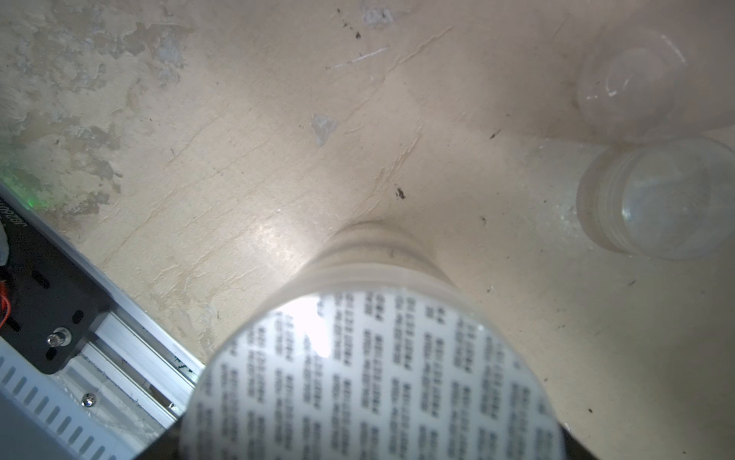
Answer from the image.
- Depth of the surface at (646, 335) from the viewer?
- 16.7 centimeters
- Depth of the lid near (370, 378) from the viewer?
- 5.4 centimeters
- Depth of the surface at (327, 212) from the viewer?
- 17.1 centimeters
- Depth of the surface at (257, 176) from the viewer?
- 17.2 centimeters
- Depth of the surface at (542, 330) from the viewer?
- 17.0 centimeters
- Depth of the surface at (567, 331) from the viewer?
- 16.9 centimeters
